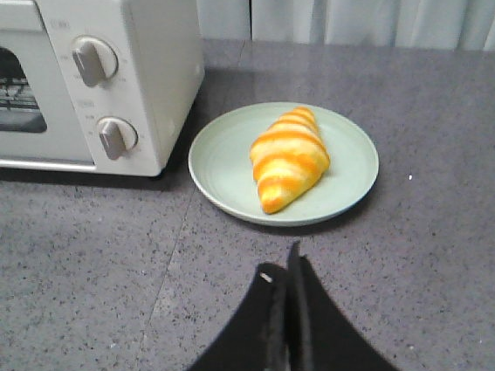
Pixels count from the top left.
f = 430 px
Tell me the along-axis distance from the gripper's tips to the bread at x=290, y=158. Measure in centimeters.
30.0 centimeters
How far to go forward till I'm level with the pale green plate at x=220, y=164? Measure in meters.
0.343 meters
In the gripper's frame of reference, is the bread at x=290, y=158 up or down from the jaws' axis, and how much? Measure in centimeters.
Down by 5.9 centimeters
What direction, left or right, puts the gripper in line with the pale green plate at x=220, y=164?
Left
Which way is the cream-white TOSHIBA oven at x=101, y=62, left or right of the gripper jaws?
Left
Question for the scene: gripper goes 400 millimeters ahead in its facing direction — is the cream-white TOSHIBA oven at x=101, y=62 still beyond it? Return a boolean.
False
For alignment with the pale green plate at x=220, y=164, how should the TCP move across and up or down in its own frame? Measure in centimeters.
Left by 6.7 centimeters and down by 8.0 centimeters
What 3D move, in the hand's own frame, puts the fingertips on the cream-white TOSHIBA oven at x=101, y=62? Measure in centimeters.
Left by 14.0 centimeters, up by 3.6 centimeters and forward by 24.4 centimeters
